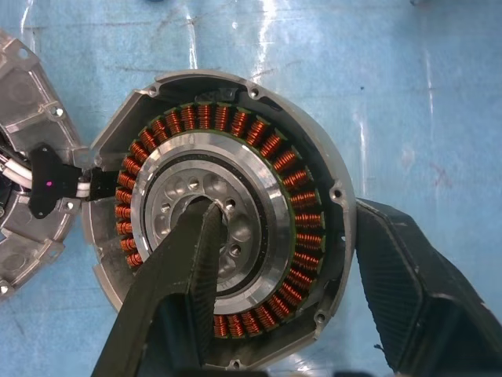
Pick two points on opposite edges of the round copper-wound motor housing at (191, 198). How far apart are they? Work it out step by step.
Real size ≈ 9.8 cm
Opposite edges: (96, 140), (343, 291)
Size in pixels = √((343 − 96)² + (291 − 140)²) = 289 px
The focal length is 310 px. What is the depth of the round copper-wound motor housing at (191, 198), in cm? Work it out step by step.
Distance from the camera = focal length × real size / size in pixels = 310 × 9.8 / 289 = 10.5 cm
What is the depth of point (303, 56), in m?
0.129
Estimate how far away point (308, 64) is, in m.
0.128
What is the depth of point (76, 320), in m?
0.127
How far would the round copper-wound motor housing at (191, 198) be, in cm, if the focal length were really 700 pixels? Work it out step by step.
Distance from the camera = focal length × real size / size in pixels = 700 × 9.8 / 289 = 23.7 cm
